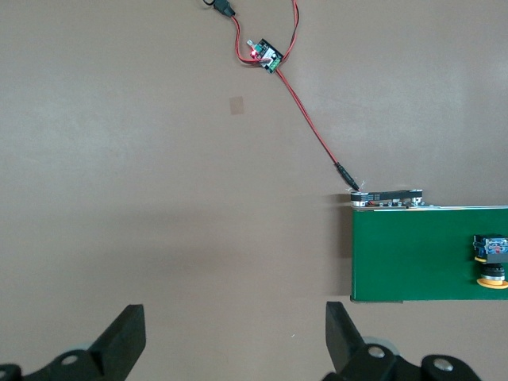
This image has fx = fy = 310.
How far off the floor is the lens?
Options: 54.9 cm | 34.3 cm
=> 54.9 cm
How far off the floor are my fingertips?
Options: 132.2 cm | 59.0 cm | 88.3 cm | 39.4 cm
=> 39.4 cm
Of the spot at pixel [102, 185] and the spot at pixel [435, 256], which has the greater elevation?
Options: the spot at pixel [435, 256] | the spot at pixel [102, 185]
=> the spot at pixel [435, 256]
